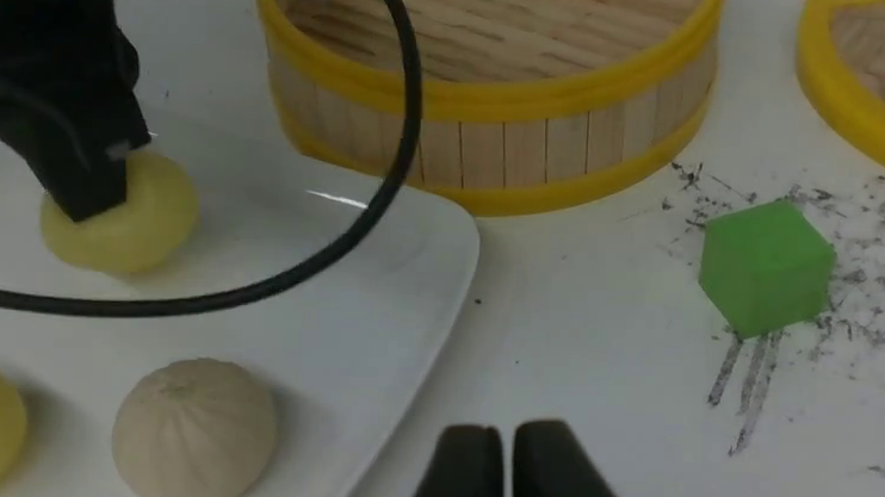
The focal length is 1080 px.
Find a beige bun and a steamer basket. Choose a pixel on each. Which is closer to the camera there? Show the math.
Beige bun: at (195, 434), depth ≈ 34.9 cm
Steamer basket: at (507, 14), depth ≈ 55.0 cm
Compare the depths: 34.9 < 55.0
Answer: beige bun
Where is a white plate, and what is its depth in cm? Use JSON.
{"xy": [341, 302], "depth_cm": 43.6}
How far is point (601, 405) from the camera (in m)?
0.398
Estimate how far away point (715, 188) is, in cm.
48.3
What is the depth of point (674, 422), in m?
0.390
